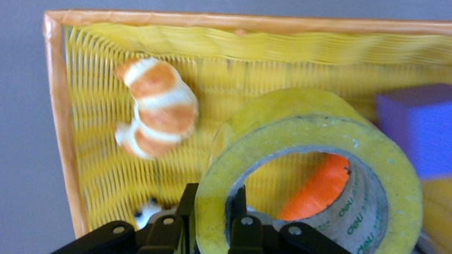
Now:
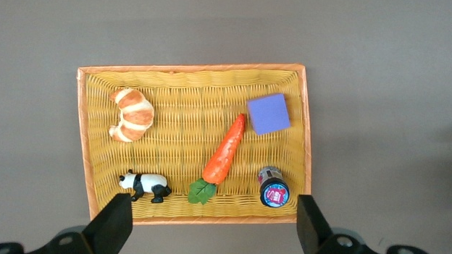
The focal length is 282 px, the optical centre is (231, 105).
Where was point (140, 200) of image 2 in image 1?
hidden
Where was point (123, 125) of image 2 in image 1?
[139, 131]
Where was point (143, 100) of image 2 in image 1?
[176, 83]
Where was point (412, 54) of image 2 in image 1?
out of view
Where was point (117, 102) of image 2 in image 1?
[129, 85]
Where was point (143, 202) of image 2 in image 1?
hidden
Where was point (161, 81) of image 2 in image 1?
[213, 46]
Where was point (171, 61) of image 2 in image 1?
[233, 7]
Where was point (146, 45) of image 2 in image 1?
out of view
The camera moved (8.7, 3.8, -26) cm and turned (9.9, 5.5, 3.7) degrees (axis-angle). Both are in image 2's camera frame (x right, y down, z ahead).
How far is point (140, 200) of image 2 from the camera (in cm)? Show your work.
Same point in image 1: hidden, so can't triangulate
Depth ≈ 53.7 cm
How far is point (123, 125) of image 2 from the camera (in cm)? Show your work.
Same point in image 1: (139, 131)
Lens distortion: small
Corrected for the turn = (139, 131) rotated by (-9.9, -5.5, -3.7) degrees = (108, 191)
Parallax in y = 191 − 125 = 66 px
Pixels from centre = 191 − 105 = 86 px
Depth = (focal length × move down − pixels from centre × move ahead) ÷ parallax = (282 × 3.8 − 86 × (-26)) ÷ 66 = (1071.6 − (-2236)) ÷ 66 = 3307.6 ÷ 66 = 50.1 cm
